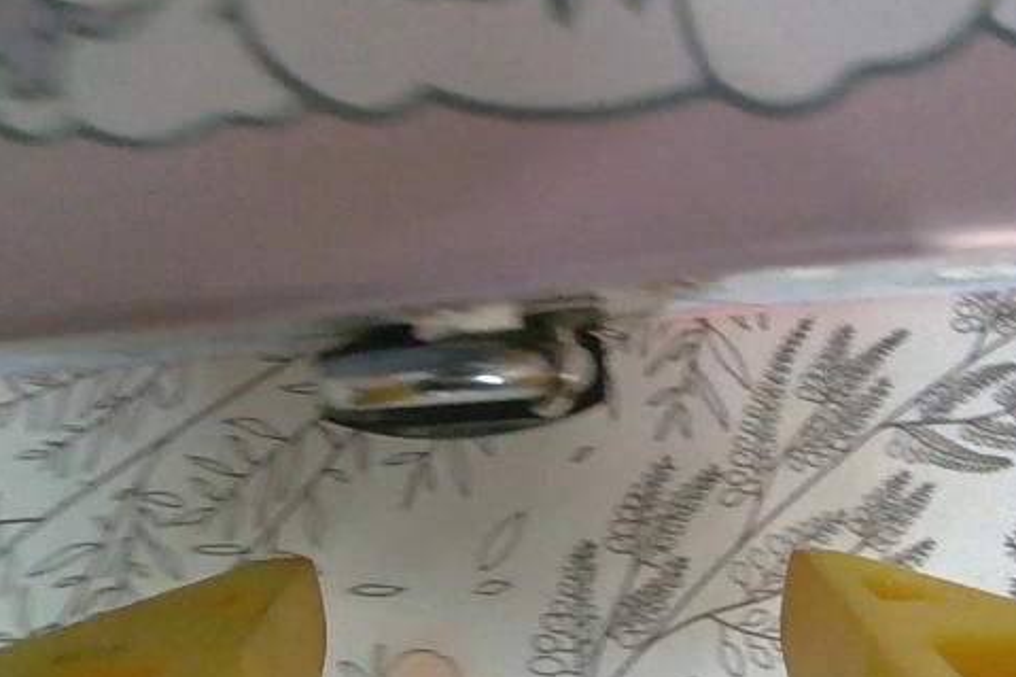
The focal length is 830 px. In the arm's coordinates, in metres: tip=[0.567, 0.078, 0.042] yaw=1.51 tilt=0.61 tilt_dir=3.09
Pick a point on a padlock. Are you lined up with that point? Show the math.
Padlock: at (459, 378)
Going straight down, the gripper lands at: (555, 565)
Error right in the image: about -0.007 m
Error up in the image: about 0.024 m
Image right, in the arm's axes = (cos(yaw), sin(yaw)) = (cos(1.51), sin(1.51)) = (0.061, 0.998)
Image up, in the arm's axes = (-sin(yaw), cos(yaw)) = (-0.998, 0.061)
Move = error right * image right + error up * image up = -0.007 * (0.061, 0.998) + 0.024 * (-0.998, 0.061) = (-0.024, -0.006) m
Target = tip + move = (0.567, 0.078) + (-0.024, -0.006) = (0.543, 0.072) m
Distance to move = sqrt((-0.024)^2 + (-0.006)^2) = 0.025 m
Lined up (within 0.02 m)? 0.025 >= 0.02, so no
